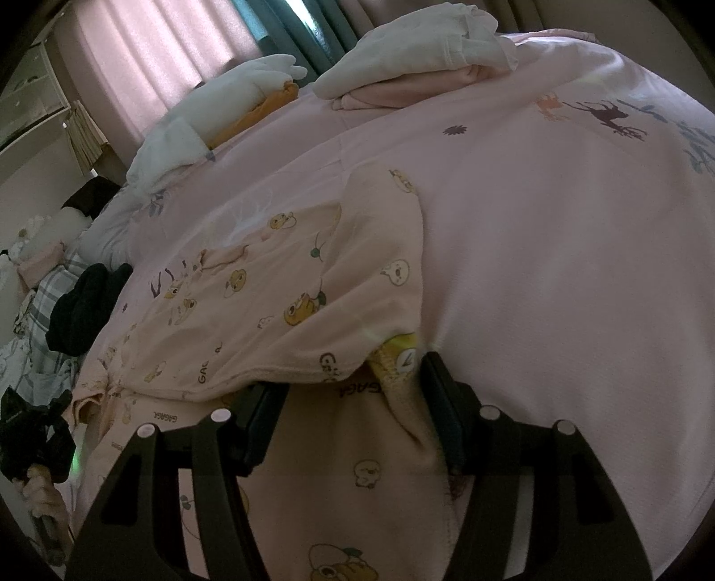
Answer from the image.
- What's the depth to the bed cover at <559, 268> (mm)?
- 96 millimetres
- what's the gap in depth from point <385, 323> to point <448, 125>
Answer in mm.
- 134 millimetres
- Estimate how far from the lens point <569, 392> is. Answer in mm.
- 66 millimetres
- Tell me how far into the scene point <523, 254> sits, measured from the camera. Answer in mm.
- 110 millimetres
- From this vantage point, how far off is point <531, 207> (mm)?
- 124 millimetres
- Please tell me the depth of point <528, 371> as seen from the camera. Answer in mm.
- 79 millimetres
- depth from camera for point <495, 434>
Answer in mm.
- 62 millimetres
